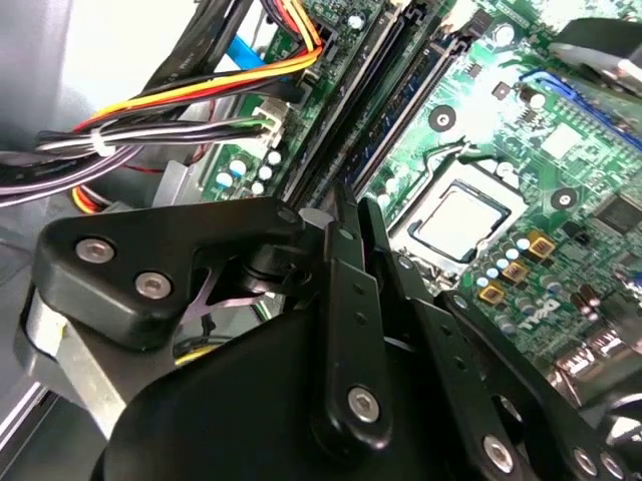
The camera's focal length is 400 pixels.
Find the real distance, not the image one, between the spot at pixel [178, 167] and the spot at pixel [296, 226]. ~114 mm
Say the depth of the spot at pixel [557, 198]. ~193 mm
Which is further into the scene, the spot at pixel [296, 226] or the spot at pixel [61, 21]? The spot at pixel [61, 21]
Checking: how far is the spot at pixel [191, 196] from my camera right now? ~215 mm
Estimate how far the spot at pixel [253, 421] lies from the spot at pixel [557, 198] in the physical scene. ~188 mm
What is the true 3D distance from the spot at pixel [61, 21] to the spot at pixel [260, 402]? ~204 mm
